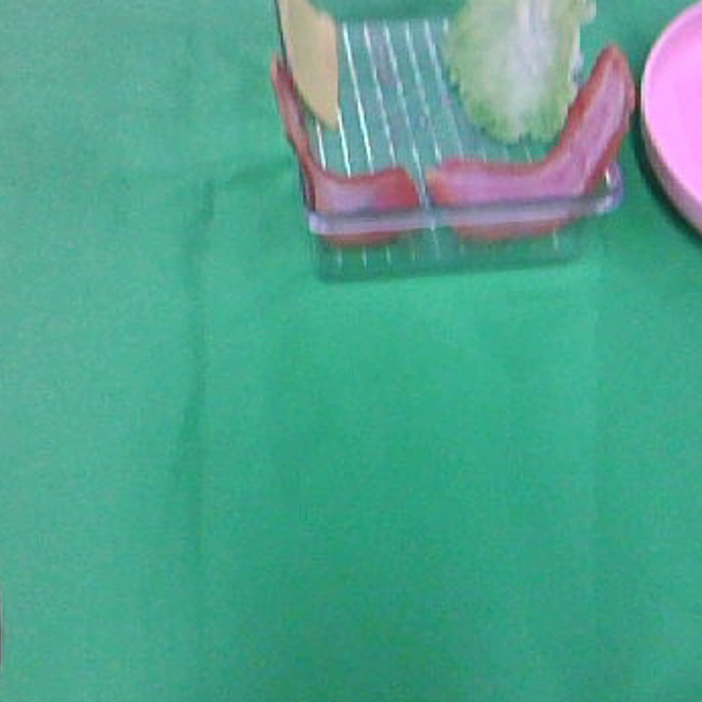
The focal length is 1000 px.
Q1. Should the gripper go up or down in the frame to approach the lettuce? Return JSON.
A1. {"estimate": "up"}

Q2. Tell me which way the lettuce should move sideways to be centred in the frame. Return JSON.
A2. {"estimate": "left"}

